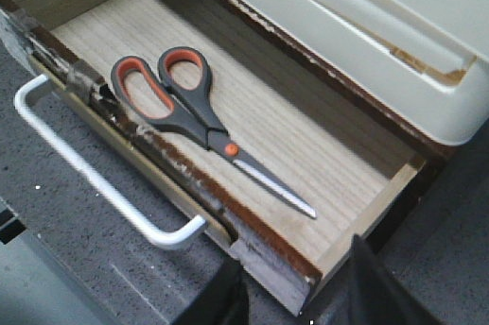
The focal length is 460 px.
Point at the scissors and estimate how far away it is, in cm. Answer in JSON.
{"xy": [191, 117], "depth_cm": 35.1}
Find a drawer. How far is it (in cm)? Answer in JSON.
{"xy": [104, 5], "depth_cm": 40.9}
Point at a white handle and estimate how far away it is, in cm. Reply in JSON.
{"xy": [40, 87], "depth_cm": 32.0}
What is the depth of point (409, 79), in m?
0.26
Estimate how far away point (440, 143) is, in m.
0.27
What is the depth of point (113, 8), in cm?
41.0
